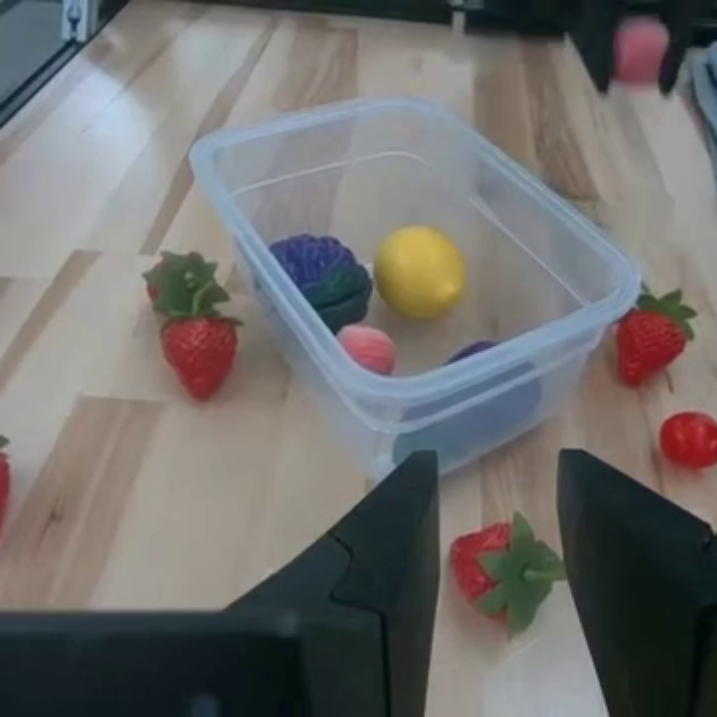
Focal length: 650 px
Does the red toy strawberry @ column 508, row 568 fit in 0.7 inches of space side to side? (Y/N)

N

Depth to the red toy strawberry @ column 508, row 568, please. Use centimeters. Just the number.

21.2

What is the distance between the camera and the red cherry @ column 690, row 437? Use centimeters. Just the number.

27.0

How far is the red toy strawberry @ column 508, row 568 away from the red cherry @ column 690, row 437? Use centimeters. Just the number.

10.6

